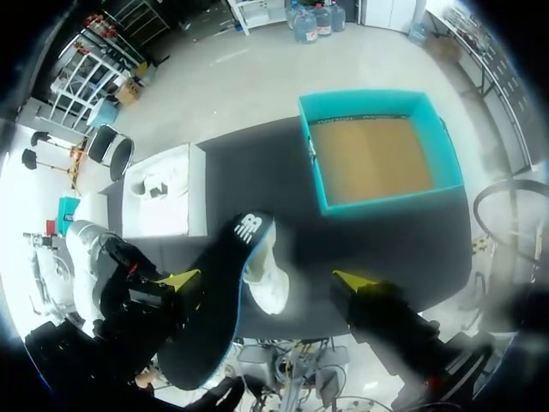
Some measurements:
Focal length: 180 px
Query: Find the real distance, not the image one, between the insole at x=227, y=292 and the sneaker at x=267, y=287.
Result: ~11.0 inches
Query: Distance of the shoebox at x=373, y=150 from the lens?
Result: ~18.2 inches
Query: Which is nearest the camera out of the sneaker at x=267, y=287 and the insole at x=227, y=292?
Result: the insole
